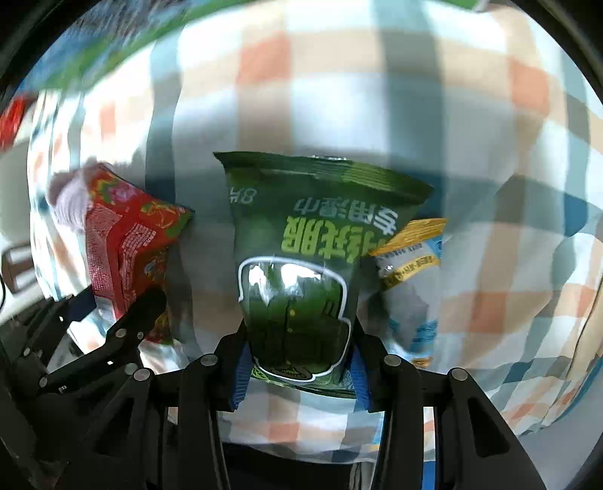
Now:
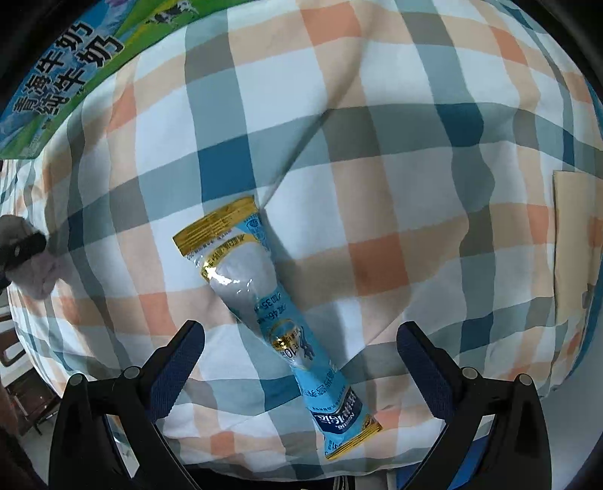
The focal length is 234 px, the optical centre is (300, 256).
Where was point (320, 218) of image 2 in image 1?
[470, 267]
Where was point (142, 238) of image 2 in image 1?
hidden
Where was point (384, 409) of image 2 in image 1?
hidden
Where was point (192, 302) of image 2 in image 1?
hidden
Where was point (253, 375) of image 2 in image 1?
hidden
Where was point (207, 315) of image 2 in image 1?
hidden
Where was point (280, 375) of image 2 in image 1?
hidden
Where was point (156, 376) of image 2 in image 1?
on the gripper
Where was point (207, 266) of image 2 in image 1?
moved
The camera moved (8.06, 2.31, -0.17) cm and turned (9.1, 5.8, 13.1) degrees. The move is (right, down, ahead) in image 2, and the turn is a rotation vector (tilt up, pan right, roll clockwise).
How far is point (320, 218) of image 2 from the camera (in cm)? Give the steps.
Same point in image 1: (470, 267)
Lens distortion: too large to triangulate
Estimated depth ≈ 12.3 cm
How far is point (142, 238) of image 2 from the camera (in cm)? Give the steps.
Same point in image 1: hidden, so can't triangulate
Estimated depth ≈ 12.9 cm
